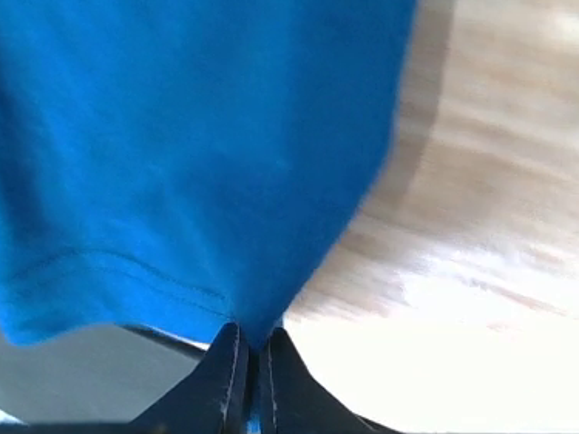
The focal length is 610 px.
Out of the spot at (x=409, y=36) and the spot at (x=507, y=349), which one is the farther away?
The spot at (x=507, y=349), I'd say.
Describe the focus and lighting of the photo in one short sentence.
The photo is blurry, with an overexposed area at the lower right.
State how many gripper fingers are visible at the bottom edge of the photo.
Two
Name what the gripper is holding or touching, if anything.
A blue cloth
